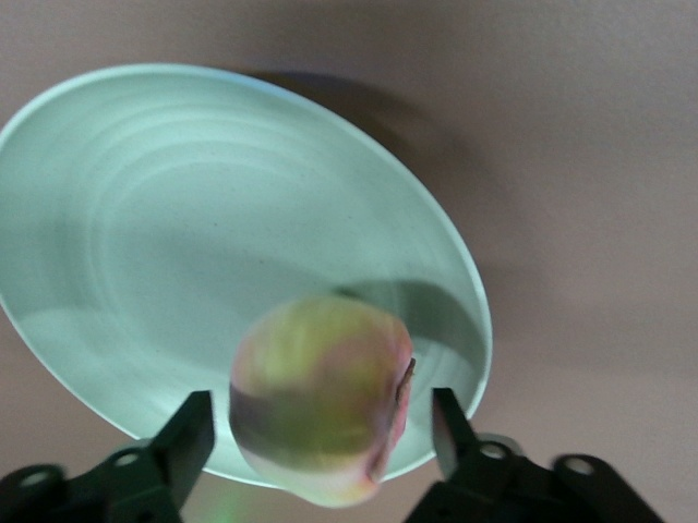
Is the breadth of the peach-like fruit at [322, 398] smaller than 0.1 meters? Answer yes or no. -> Yes
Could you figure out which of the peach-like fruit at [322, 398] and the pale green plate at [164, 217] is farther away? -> The pale green plate
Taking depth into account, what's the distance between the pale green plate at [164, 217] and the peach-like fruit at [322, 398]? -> 11.0 centimeters
